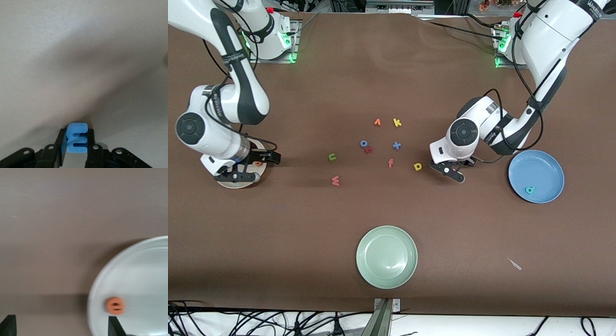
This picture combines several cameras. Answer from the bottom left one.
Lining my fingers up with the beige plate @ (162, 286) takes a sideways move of 13.5 cm to the right.
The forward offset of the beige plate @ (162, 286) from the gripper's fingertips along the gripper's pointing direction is 5.6 cm.
